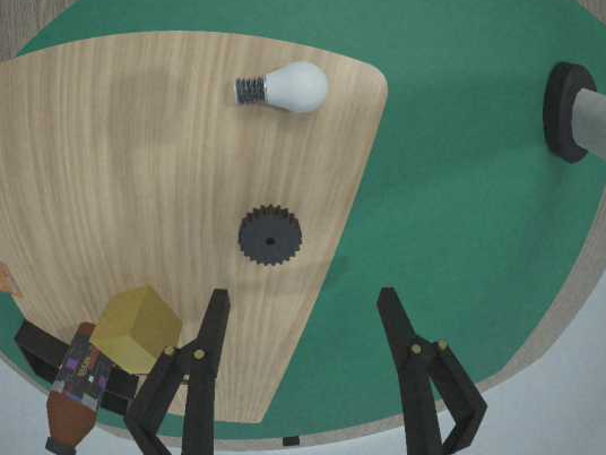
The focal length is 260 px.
Input: Say the depth of the block at (136, 329).
Output: about 13.7 centimetres
Input: Say the depth of the card at (3, 275).
Output: about 14.2 centimetres
Input: Say the depth of the bottle at (76, 394).
Output: about 12.7 centimetres
Input: Say the depth of the spot at (314, 311).
Output: about 20.5 centimetres
Input: Say the depth of the bulb at (285, 87).
Output: about 9.6 centimetres
Input: Say the depth of the tray at (54, 355).
Output: about 18.5 centimetres
Input: Is it the case that the spot at (340, 341) is closer to the camera than the gear at (269, 228)? Return a boolean.
Output: false
Input: Less than 11 centimetres between the lens and the spot at (178, 214)? Return a boolean.
Output: false
